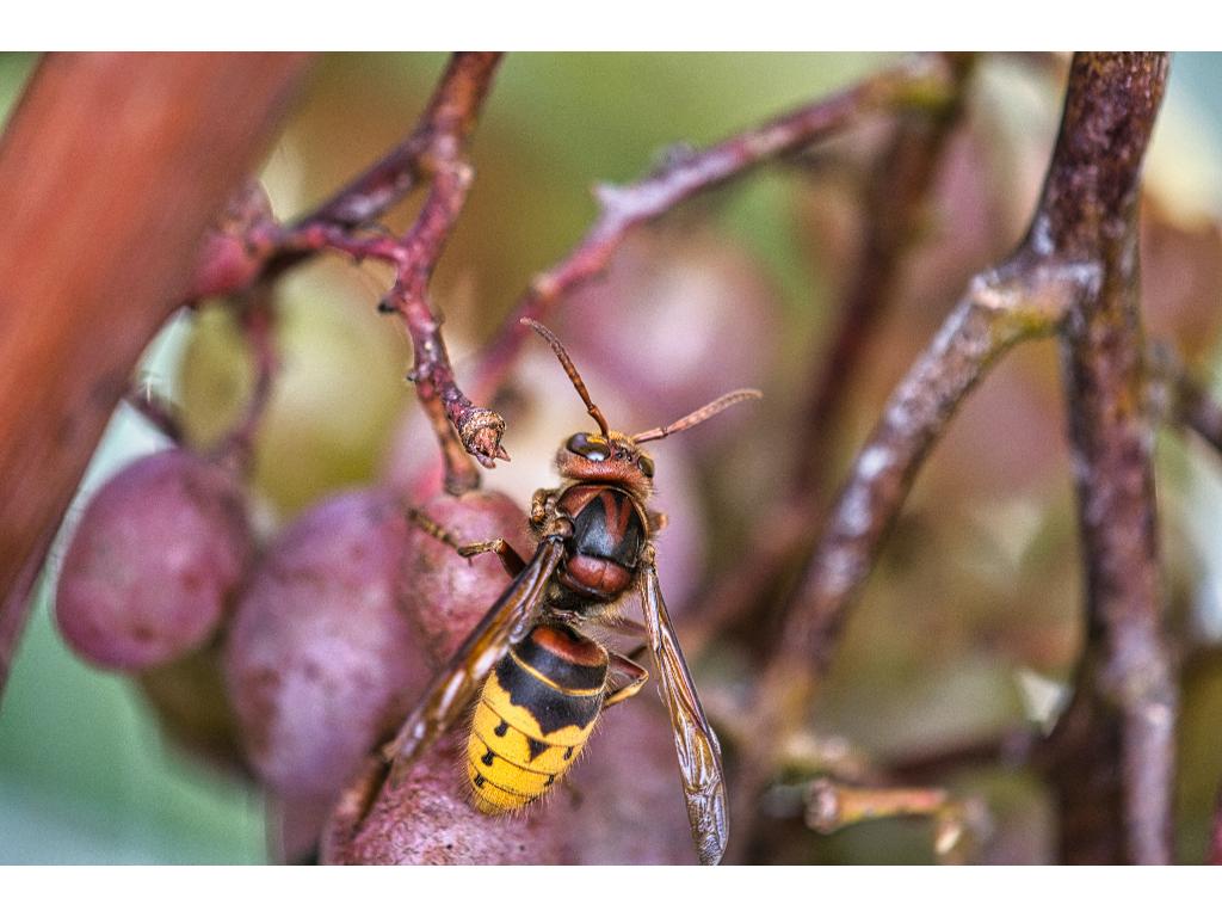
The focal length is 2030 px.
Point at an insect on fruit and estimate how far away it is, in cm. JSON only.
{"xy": [551, 639], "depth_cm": 11.0}
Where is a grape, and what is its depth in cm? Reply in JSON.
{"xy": [325, 645], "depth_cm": 12.6}
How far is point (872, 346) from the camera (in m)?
0.16
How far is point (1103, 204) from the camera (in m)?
0.12
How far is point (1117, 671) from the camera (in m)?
0.13
